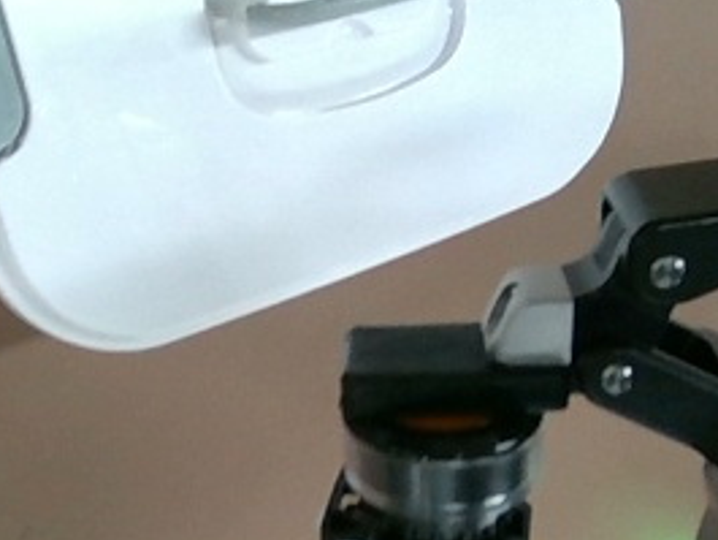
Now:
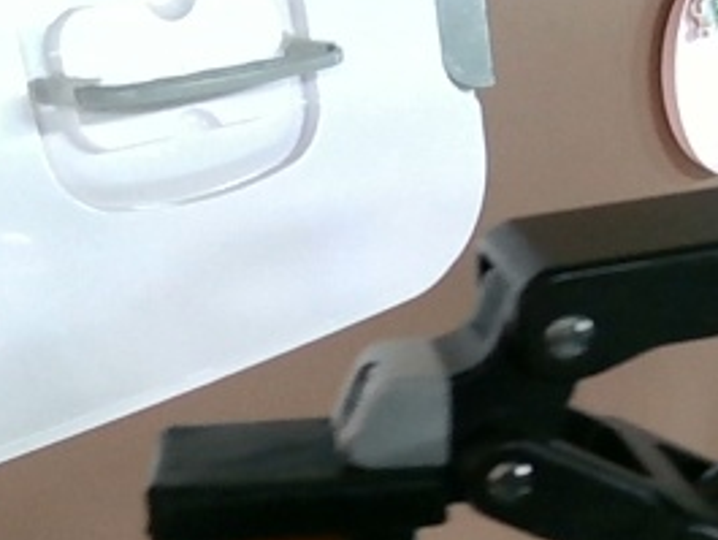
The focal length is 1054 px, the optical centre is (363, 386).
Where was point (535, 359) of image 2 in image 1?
[641, 287]
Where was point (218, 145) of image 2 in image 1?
[370, 53]
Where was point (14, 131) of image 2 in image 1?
[192, 45]
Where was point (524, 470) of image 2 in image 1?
[627, 372]
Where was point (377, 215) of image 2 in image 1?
[516, 118]
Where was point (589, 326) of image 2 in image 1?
[683, 265]
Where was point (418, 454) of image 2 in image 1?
[547, 356]
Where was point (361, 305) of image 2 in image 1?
[497, 203]
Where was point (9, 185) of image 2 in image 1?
[187, 95]
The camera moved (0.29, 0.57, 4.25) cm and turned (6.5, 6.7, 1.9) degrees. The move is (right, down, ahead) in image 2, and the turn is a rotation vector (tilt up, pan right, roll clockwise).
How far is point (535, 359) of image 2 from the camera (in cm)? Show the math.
In image 1: (641, 287)
Lens distortion: small
With the camera's turn undone = (641, 287) rotated by (-6.5, -6.7, -1.9) degrees = (510, 401)
Parallax in y = 401 − 359 = 42 px
Pixels from centre = 401 − 386 = 15 px
Depth = (focal length × move down − pixels from centre × move ahead) / parallax = (1054 × 0.57 − 15 × 4.25) / 42 = (600.78 − 63.75) / 42 = 537.03 / 42 = 12.8 cm
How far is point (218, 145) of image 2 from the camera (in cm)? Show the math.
In image 1: (370, 53)
Lens distortion: small
With the camera's turn undone = (370, 53) rotated by (-6.5, -6.7, -1.9) degrees = (239, 181)
Parallax in y = 181 − 145 = 36 px
Pixels from centre = 181 − 386 = -205 px
Depth = (focal length × move down − pixels from centre × move ahead) / parallax = (1054 × 0.57 − (-205) × 4.25) / 36 = (600.78 − (-871.25)) / 36 = 1472.03 / 36 = 40.9 cm
